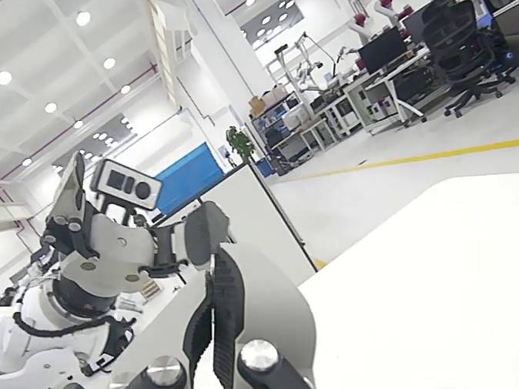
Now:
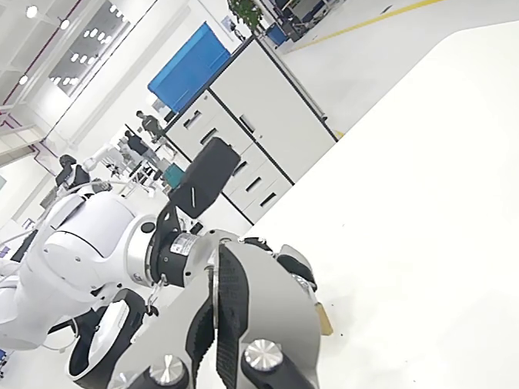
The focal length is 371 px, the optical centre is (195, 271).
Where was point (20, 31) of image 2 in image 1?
[35, 121]
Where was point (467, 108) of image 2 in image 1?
[478, 245]
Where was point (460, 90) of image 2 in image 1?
[465, 227]
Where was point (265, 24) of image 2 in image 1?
[255, 157]
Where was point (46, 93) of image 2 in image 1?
[45, 178]
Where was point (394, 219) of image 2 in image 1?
[405, 355]
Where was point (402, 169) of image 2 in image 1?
[407, 300]
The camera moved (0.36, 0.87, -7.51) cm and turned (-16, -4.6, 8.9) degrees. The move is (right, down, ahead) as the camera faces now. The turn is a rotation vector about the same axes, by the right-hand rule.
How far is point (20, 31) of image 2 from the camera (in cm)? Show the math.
Same point in image 1: (35, 121)
Lens distortion: too large to triangulate
Depth by eye ≈ 520.5 cm
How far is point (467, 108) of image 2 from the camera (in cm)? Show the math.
Same point in image 1: (478, 245)
Lens distortion: too large to triangulate
Depth by eye ≈ 40.2 cm
